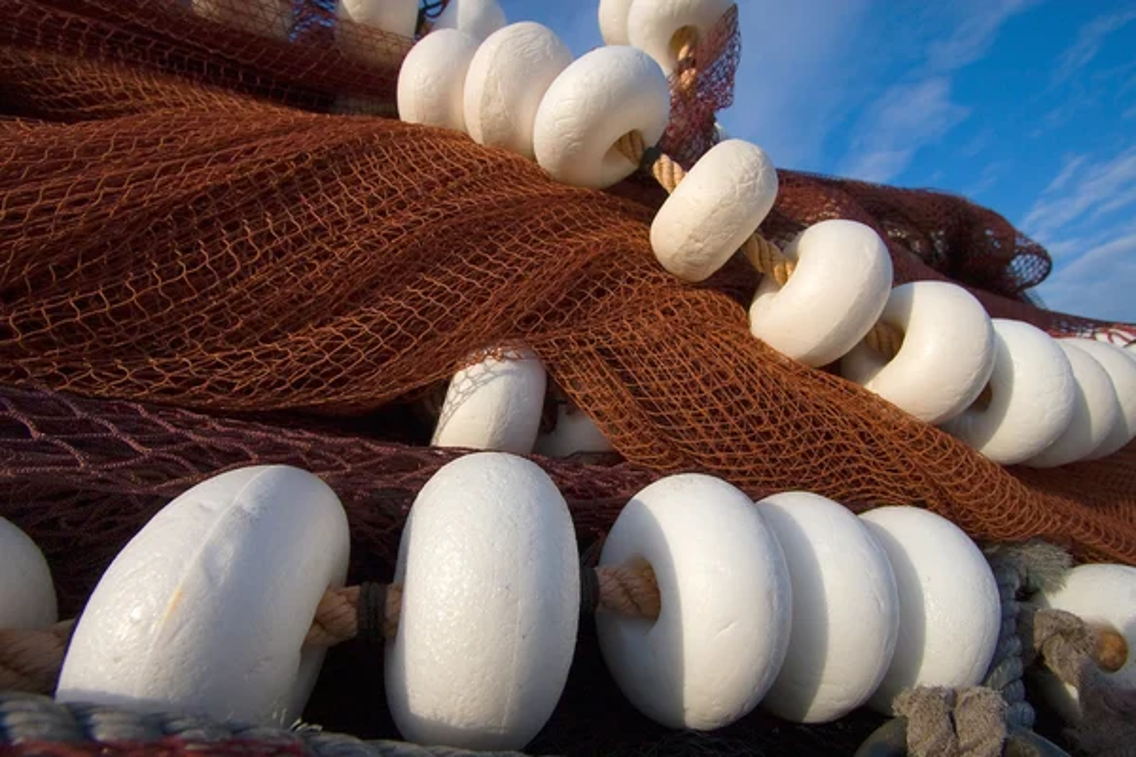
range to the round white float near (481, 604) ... 50.7 cm
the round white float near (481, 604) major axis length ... 19.5 cm
